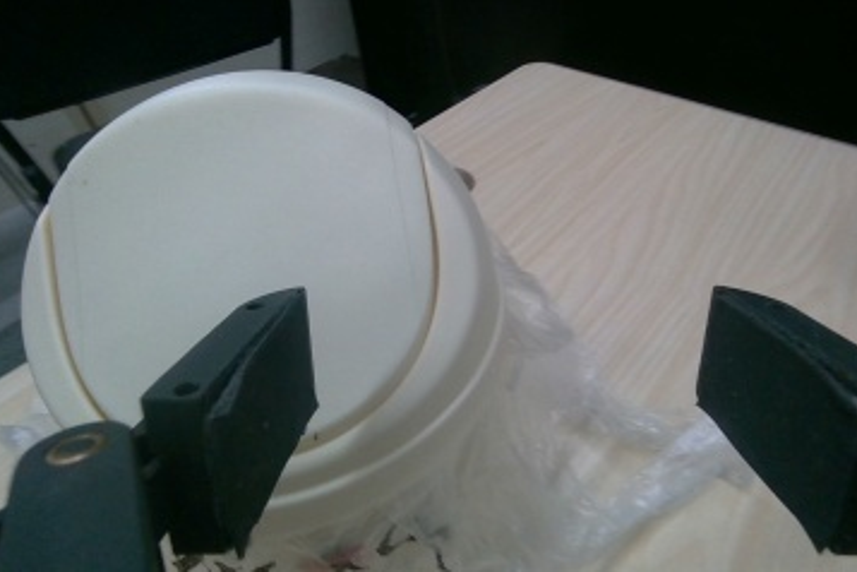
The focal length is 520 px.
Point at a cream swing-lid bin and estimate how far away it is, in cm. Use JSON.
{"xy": [260, 186], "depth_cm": 13.6}
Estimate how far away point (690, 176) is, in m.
0.424
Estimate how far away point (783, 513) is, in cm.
23.8
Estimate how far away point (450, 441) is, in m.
0.136
